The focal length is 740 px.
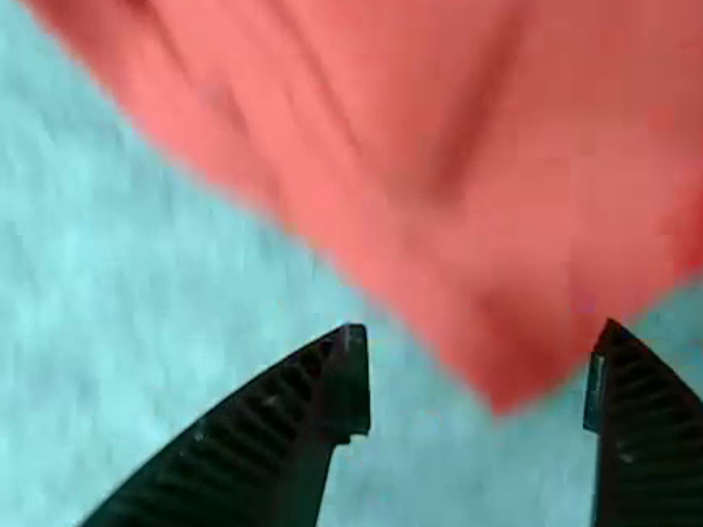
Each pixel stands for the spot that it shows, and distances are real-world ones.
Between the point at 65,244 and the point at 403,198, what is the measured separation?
3.18 inches

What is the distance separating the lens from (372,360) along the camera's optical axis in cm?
19.0

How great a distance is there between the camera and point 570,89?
0.487 feet

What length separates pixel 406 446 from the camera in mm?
204

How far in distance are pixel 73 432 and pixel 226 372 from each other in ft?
0.164

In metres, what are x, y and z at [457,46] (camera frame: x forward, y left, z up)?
(0.146, -0.021, 0.044)

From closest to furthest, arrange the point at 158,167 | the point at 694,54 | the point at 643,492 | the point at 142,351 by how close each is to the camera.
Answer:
the point at 643,492 → the point at 694,54 → the point at 158,167 → the point at 142,351

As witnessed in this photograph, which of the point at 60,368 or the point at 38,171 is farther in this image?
the point at 60,368

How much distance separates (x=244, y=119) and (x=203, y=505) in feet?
0.297

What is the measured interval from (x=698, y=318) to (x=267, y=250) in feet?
0.344

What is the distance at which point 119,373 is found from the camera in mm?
199

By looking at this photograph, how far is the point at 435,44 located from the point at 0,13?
8.8 centimetres

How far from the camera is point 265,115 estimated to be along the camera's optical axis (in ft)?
0.519

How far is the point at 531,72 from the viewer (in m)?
0.147

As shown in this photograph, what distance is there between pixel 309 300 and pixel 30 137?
0.072 metres

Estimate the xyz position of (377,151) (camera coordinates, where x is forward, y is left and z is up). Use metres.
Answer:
(0.160, -0.006, 0.024)

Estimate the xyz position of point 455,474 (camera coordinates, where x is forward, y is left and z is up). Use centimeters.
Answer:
(20.8, -2.9, -5.9)

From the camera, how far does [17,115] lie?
163mm

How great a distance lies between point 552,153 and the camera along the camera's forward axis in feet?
0.512

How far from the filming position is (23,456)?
0.717 feet

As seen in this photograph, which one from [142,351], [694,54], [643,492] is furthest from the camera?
[142,351]

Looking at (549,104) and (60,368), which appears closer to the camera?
(549,104)

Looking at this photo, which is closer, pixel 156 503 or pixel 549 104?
pixel 156 503
